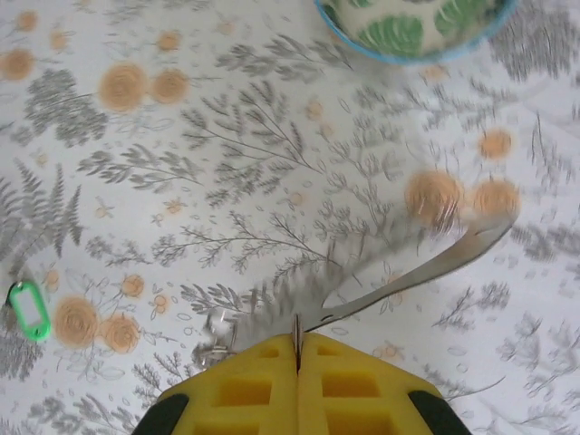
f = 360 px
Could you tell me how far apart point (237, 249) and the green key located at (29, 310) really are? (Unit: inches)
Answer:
~7.2 inches
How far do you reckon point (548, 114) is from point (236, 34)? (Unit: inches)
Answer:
~9.3 inches
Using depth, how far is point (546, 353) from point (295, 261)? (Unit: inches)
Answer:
~6.9 inches
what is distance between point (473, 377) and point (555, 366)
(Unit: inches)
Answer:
~2.0 inches
